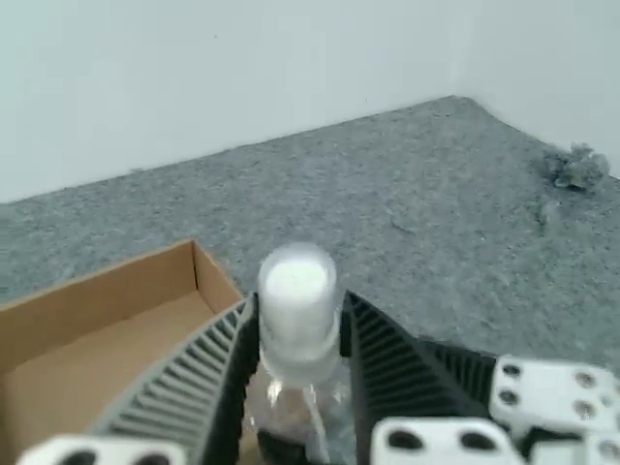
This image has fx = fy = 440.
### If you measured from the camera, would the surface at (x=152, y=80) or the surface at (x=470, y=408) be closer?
surface at (x=470, y=408)

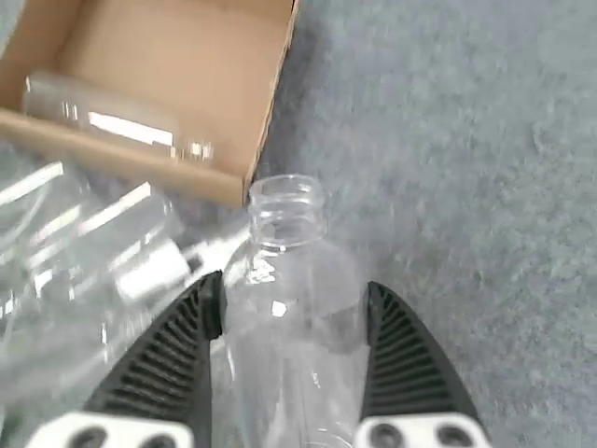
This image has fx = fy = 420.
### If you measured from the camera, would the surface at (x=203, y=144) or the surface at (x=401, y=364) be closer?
surface at (x=401, y=364)

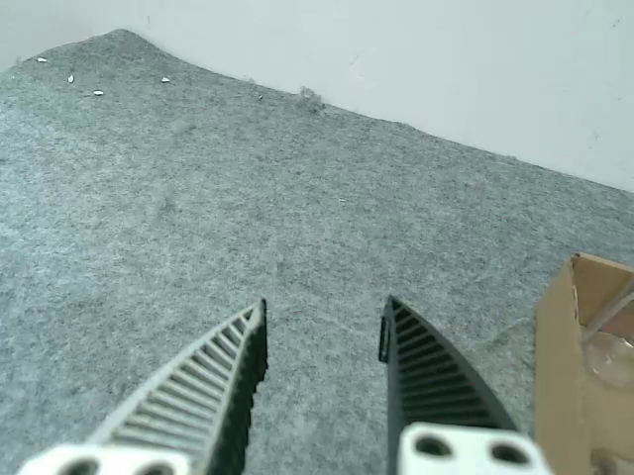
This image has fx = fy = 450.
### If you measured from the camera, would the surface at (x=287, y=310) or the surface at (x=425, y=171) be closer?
surface at (x=287, y=310)

